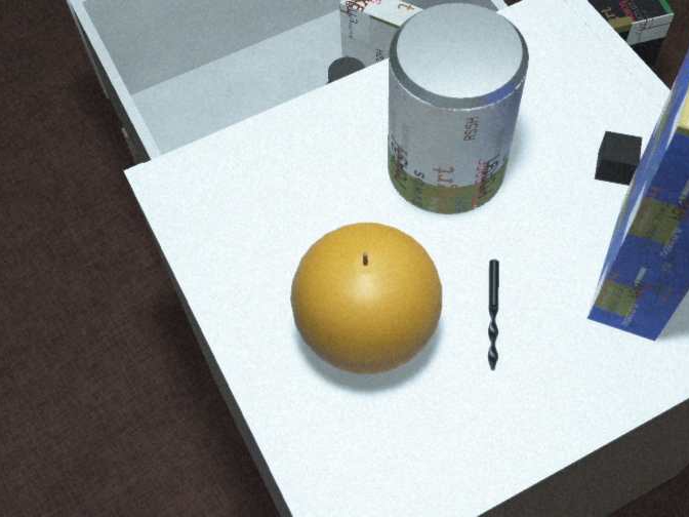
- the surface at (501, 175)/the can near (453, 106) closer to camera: The can near (453, 106)
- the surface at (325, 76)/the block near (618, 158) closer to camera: The block near (618, 158)
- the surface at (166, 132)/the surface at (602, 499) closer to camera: The surface at (602, 499)
